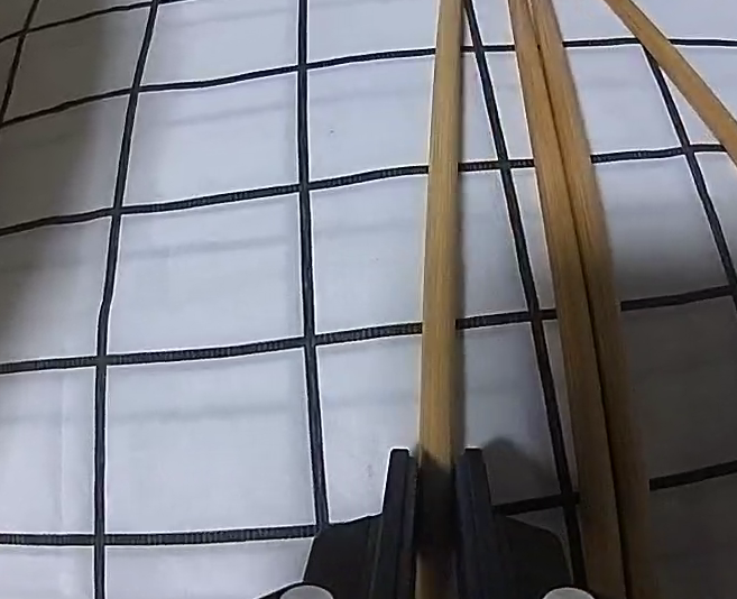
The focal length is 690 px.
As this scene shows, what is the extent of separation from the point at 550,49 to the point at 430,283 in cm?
7.4

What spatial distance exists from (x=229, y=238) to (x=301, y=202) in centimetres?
1.8

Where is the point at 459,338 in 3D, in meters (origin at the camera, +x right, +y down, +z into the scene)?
(0.019, 0.008, 0.140)

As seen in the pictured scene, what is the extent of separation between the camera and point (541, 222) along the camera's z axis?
150 mm

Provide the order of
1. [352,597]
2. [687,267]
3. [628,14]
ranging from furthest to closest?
[628,14], [687,267], [352,597]

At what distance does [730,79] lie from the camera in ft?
0.540

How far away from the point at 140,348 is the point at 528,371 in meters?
0.083

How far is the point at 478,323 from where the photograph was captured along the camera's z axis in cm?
14.1

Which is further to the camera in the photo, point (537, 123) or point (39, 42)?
point (39, 42)

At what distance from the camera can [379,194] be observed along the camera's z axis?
0.514 feet

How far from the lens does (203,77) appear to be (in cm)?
17.9

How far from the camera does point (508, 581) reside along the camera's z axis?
8.1cm

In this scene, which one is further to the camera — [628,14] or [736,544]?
[628,14]

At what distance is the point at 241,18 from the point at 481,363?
12.3cm

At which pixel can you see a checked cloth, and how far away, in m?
(209, 132), 0.169 m

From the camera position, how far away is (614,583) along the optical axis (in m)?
0.114

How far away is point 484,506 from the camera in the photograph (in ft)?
0.321

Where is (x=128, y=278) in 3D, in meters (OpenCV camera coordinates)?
(-0.056, -0.005, 0.153)
